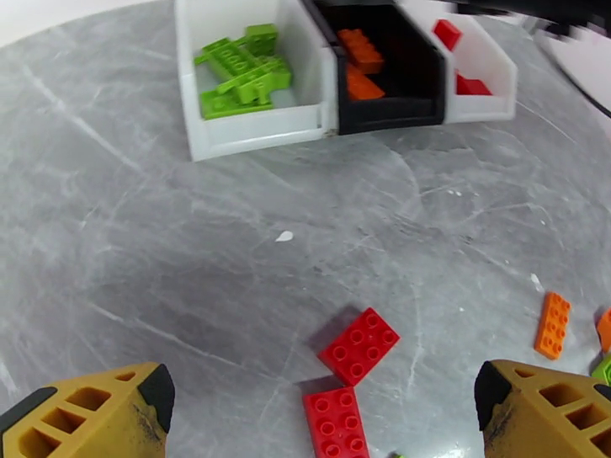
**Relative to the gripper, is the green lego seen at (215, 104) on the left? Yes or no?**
Yes

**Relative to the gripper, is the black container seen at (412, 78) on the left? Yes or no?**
No

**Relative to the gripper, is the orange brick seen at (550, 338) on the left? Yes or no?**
No

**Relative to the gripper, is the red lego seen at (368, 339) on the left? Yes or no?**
No

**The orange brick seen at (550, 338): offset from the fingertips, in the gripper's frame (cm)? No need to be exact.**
Right by 21 cm, down by 14 cm, forward by 12 cm

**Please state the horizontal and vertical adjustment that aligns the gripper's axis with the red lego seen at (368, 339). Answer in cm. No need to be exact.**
Right by 3 cm, down by 9 cm

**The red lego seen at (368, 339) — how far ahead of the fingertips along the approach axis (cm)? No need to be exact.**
10 cm

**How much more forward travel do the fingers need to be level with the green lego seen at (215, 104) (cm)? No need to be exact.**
25 cm

